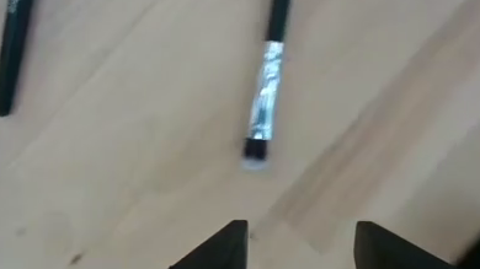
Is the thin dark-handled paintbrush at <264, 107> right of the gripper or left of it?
left
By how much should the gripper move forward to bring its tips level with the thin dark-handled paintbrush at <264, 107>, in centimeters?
7.2
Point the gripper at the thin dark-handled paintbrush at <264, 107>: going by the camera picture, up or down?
up
